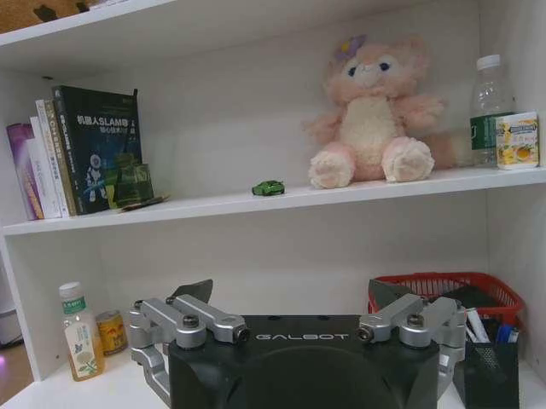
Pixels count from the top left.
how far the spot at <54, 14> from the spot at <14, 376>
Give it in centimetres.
245.4 cm

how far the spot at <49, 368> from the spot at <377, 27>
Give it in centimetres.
102.6 cm

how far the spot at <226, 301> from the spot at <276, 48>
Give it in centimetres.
62.0 cm

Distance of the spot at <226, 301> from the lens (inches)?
34.1 in

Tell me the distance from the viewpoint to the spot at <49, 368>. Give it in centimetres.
74.9 cm

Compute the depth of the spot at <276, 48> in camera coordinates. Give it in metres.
0.728 m

